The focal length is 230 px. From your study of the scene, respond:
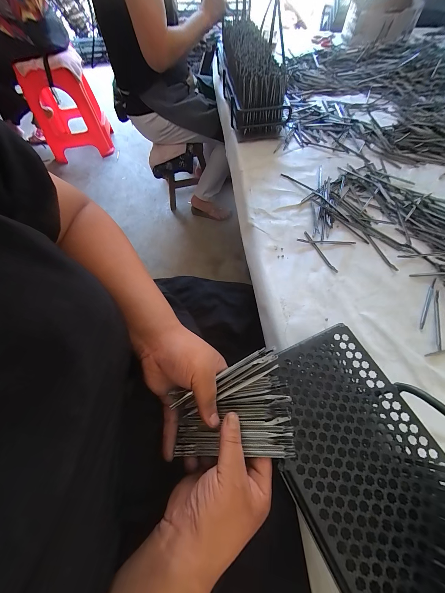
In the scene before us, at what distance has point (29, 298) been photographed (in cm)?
15.6

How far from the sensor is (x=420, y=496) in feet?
0.69

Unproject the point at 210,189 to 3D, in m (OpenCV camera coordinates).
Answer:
(-0.064, -0.556, 1.197)

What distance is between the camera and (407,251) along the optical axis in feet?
1.50

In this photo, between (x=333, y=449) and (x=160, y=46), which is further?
(x=160, y=46)

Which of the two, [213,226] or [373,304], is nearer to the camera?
[373,304]

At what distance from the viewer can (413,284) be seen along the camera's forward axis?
422mm

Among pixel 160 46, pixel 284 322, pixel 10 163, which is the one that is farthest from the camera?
pixel 160 46

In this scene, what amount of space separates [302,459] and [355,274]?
352mm

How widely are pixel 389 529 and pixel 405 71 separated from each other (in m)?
1.26

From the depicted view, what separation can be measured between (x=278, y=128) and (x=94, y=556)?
2.840 feet

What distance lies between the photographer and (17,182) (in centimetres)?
19.0

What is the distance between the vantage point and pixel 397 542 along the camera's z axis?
19.6cm

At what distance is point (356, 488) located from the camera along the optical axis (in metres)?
0.21

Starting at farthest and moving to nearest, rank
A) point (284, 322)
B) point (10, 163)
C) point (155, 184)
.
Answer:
point (155, 184) > point (284, 322) > point (10, 163)

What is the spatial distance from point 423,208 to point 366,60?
0.79 m

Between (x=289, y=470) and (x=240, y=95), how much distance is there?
816 millimetres

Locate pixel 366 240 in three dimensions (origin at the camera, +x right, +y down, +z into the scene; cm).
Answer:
(30.4, -11.9, 48.6)

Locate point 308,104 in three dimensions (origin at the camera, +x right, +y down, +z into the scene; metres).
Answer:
(0.280, -0.624, 0.747)

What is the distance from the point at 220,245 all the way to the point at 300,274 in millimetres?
706

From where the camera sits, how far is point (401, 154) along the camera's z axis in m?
0.63

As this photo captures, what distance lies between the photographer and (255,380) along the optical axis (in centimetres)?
24.9
